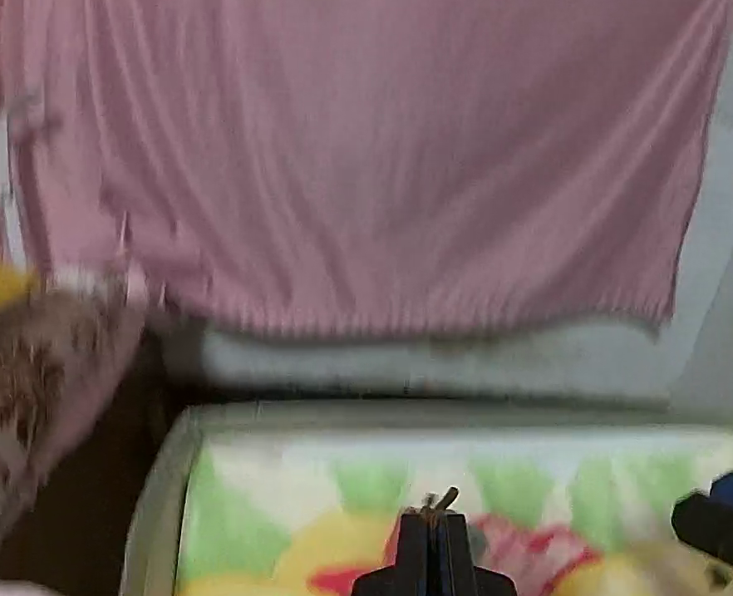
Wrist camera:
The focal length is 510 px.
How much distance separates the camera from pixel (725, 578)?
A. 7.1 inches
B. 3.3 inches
A

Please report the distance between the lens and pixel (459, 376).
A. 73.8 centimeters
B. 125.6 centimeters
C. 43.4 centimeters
B

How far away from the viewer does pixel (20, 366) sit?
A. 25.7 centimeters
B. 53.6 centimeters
B

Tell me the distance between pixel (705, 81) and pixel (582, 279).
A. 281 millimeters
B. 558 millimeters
B

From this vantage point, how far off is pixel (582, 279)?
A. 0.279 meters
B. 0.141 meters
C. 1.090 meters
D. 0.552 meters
C

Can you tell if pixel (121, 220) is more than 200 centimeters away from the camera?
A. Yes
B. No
B

